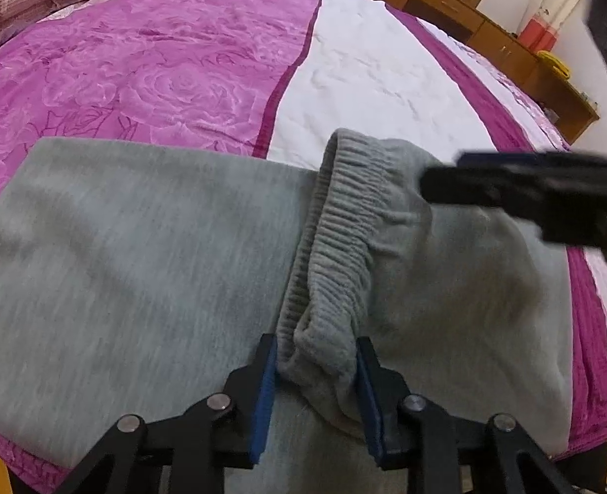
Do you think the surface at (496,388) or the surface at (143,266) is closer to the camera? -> surface at (143,266)
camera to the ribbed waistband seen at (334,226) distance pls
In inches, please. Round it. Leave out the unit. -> 5
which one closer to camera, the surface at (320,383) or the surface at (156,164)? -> surface at (320,383)
